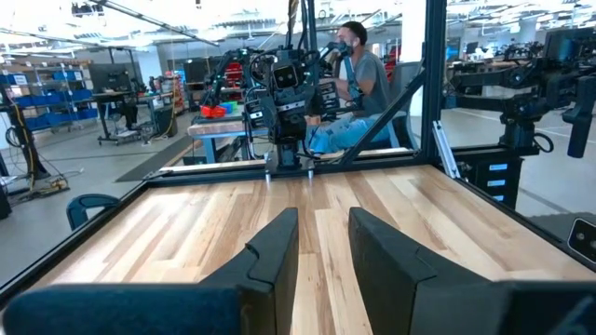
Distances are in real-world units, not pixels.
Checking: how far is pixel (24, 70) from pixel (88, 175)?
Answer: 214.5cm
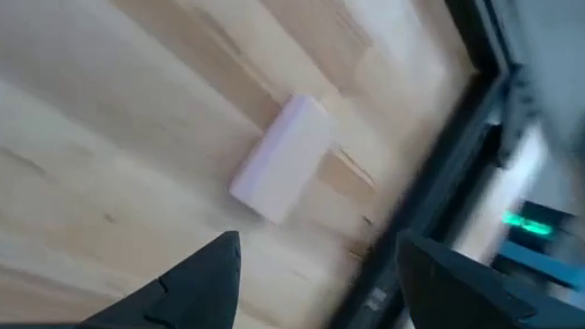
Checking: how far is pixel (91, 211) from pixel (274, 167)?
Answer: 9.2cm
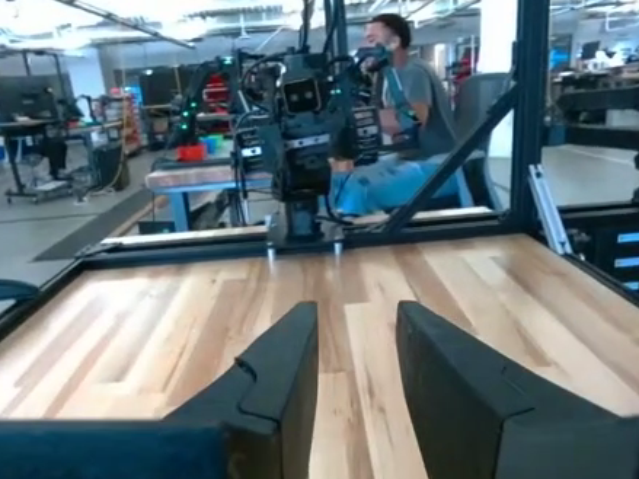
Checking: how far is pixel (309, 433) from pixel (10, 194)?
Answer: 649.2cm
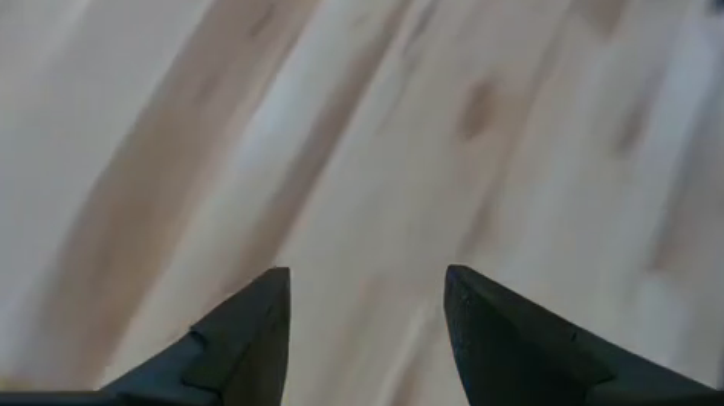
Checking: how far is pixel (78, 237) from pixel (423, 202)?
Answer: 16.9cm
